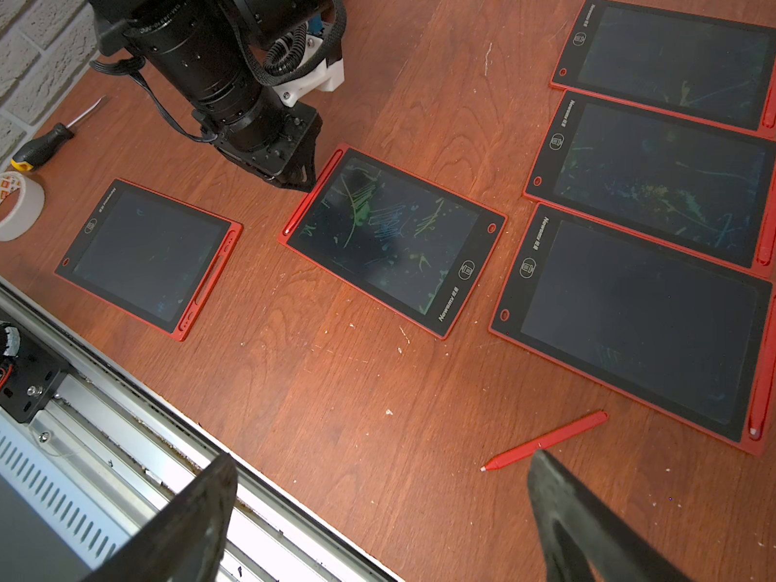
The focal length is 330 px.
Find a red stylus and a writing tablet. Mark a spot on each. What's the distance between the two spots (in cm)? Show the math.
Red stylus: at (595, 419), depth ≈ 28.0 cm
Writing tablet: at (670, 326), depth ≈ 29.6 cm
Offset across the image ≈ 10.7 cm
Depth offset = 29.6 - 28.0 = 1.6 cm
Straight-line distance = √(offset across the image² + depth offset²) = √(10.7² + 1.6²) = 10.8 cm
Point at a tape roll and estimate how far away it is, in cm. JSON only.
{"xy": [7, 183], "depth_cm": 44.3}
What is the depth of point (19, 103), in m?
0.520
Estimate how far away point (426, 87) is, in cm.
40.6
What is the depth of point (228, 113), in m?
0.243
